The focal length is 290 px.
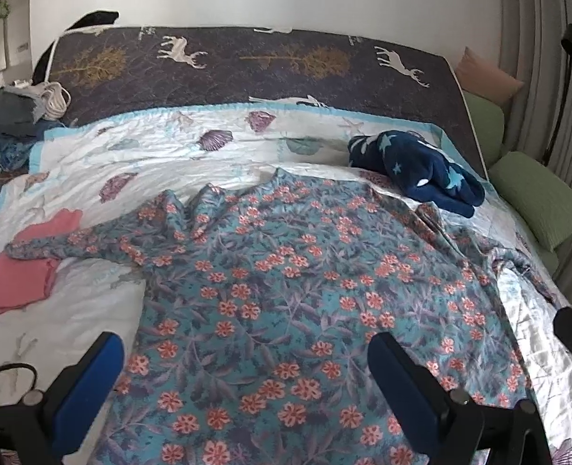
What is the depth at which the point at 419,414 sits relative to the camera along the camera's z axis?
0.065 metres

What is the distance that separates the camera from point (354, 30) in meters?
1.145

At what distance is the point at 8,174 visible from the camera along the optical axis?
0.670 metres

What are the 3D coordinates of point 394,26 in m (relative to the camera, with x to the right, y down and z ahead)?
(0.588, -1.035, 1.125)

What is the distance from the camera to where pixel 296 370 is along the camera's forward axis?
0.219m

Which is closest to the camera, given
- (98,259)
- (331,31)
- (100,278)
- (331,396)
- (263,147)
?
(331,396)

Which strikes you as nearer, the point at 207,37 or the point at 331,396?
the point at 331,396

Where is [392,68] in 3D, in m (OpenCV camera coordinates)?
(0.498, -0.737, 1.100)

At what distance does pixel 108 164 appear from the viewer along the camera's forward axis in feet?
2.131

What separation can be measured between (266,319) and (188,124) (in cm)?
76.6

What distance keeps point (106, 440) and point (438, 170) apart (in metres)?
0.601

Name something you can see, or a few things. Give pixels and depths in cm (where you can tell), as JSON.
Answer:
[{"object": "folded navy star-patterned cloth", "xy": [418, 173], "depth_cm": 49.7}, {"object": "teal floral garment", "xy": [280, 315], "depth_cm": 26.6}, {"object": "cable", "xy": [21, 365]}, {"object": "folded pink cloth", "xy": [20, 277], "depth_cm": 33.4}]

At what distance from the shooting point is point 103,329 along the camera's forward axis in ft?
0.769

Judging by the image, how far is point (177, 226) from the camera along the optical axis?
35.7 centimetres

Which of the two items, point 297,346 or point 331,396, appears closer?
point 331,396

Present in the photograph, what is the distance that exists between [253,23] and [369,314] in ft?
4.508

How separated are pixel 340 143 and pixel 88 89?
1049 millimetres

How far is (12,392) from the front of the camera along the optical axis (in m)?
0.177
